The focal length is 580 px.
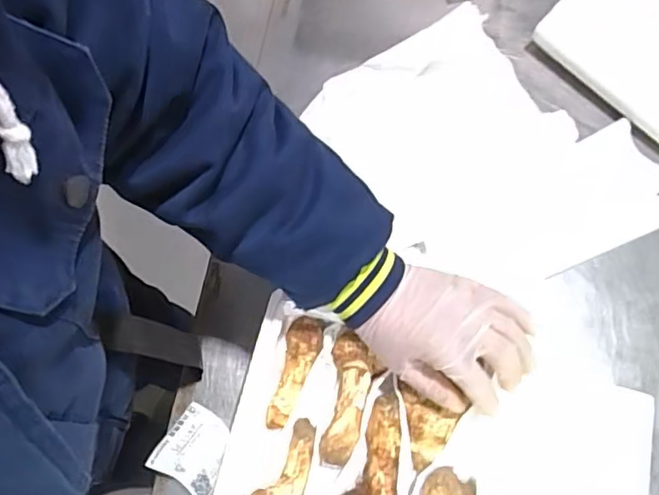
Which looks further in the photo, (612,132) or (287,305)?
(612,132)

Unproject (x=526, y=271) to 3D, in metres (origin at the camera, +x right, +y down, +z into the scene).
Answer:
(0.211, 0.028, 0.617)

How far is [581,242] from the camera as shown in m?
0.616

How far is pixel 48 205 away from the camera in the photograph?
0.239m

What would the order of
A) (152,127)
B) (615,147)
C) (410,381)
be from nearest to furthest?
(152,127), (410,381), (615,147)

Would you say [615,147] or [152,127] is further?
[615,147]

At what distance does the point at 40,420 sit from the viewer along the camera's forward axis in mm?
212

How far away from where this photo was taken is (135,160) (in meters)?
0.363

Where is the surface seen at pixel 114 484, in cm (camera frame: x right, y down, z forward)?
(-41.4, 45.8, 108.5)

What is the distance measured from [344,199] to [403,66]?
0.301m

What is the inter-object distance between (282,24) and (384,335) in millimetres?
449

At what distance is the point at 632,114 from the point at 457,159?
19.3cm

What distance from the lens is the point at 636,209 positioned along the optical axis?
0.621 metres

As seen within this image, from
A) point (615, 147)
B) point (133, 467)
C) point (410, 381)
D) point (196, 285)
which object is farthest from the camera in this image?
point (133, 467)

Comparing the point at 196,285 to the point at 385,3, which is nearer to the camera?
the point at 385,3

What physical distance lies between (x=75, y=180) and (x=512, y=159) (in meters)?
0.514

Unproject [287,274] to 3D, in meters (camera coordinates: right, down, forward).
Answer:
(-0.030, 0.021, 0.422)

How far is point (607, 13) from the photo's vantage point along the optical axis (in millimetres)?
656

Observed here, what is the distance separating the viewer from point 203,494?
21.04 inches

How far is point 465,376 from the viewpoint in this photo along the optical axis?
1.385ft

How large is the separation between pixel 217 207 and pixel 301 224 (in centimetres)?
5.7

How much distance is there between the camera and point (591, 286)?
0.604m

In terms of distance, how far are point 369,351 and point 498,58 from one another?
1.299 feet
